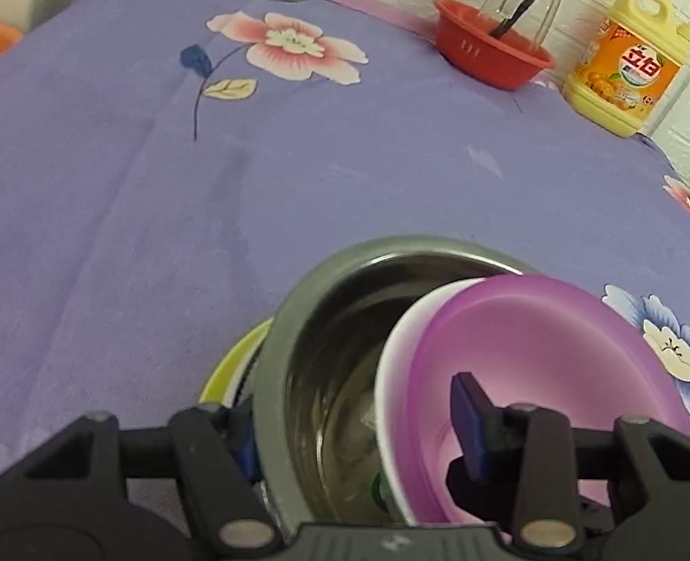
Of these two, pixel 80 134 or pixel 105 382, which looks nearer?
pixel 105 382

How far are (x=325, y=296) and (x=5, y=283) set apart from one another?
0.487 ft

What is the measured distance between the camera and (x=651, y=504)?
0.196 ft

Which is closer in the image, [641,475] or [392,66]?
[641,475]

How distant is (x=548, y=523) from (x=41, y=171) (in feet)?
0.90

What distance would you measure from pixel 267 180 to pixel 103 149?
0.332 ft

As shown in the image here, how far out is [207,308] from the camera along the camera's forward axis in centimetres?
22.4

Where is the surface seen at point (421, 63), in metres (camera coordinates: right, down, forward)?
(0.086, -0.256, 0.564)

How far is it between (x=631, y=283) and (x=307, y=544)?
40.7cm

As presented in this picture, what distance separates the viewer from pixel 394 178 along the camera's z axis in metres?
0.35

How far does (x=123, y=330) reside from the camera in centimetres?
20.0

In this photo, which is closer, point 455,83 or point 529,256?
point 529,256

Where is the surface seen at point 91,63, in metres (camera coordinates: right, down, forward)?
(-0.191, -0.155, 0.323)

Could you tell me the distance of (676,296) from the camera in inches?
15.86

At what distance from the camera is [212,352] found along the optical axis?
21.0 centimetres

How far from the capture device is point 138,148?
0.28 meters

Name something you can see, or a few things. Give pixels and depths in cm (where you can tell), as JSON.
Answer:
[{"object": "purple bowl", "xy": [535, 353], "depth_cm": 16.0}, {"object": "red basket", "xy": [490, 43], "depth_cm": 54.7}, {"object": "white bowl", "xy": [404, 345], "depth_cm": 12.9}, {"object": "steel bowl", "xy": [329, 353]}, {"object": "yellow detergent bottle", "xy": [628, 67], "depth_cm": 63.2}, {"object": "purple flowered tablecloth", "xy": [107, 214], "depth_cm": 23.7}]

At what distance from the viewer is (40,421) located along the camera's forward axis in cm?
16.0
